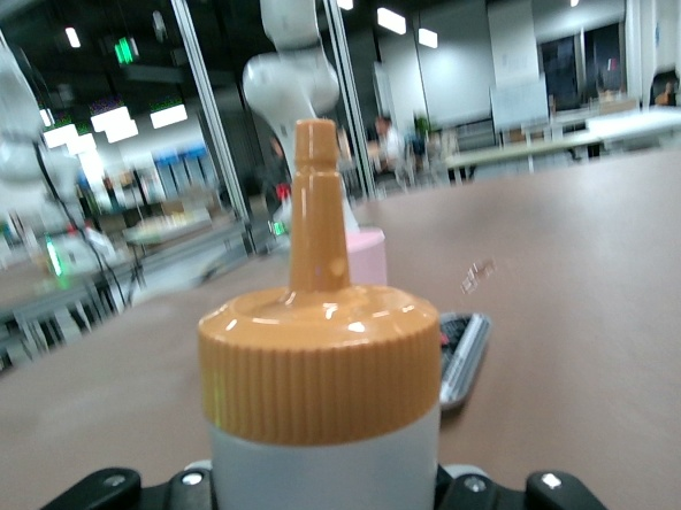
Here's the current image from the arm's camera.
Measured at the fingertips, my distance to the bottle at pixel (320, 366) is 9.4 centimetres.
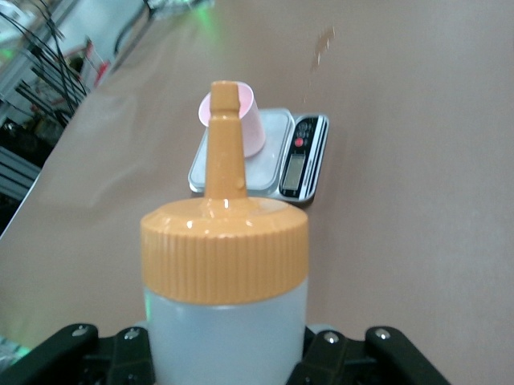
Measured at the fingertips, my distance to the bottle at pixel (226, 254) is 9.3 centimetres.
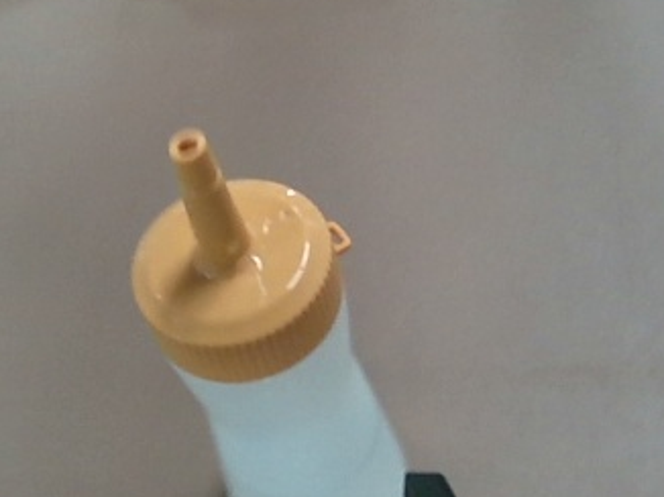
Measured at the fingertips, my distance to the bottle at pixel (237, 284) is 5.0 centimetres.
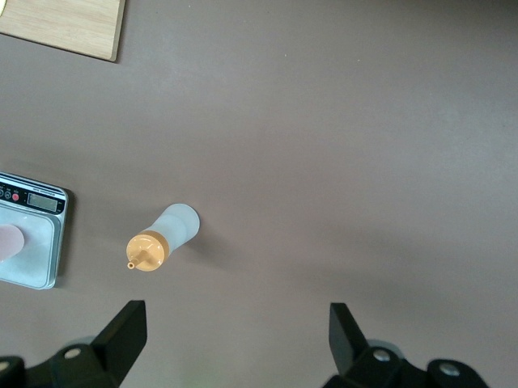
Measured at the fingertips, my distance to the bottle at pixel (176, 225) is 34.9 centimetres.
